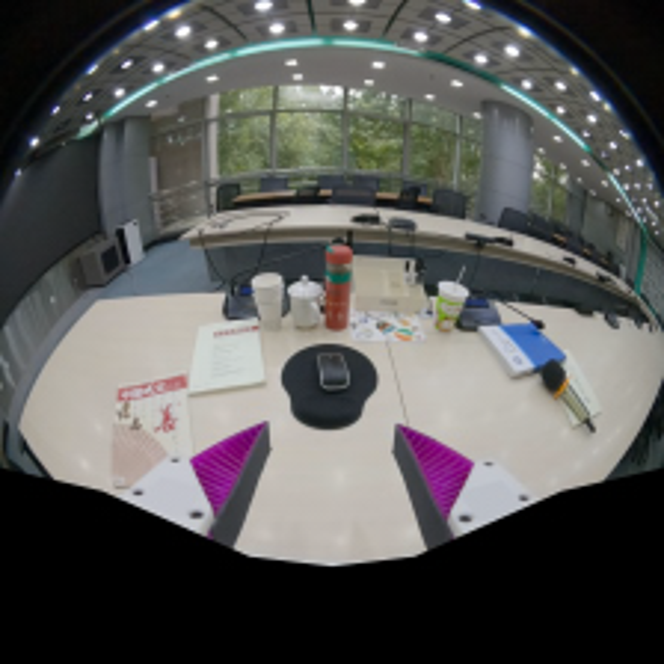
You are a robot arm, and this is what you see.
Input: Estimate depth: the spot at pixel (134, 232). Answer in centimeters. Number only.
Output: 313.0
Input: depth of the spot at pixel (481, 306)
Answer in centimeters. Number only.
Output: 75.8
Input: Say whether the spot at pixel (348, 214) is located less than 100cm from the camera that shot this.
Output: no
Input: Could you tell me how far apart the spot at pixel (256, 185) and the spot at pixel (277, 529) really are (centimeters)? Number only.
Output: 544.5
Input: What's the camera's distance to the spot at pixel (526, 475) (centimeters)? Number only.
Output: 33.4
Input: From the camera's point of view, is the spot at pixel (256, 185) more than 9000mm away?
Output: no
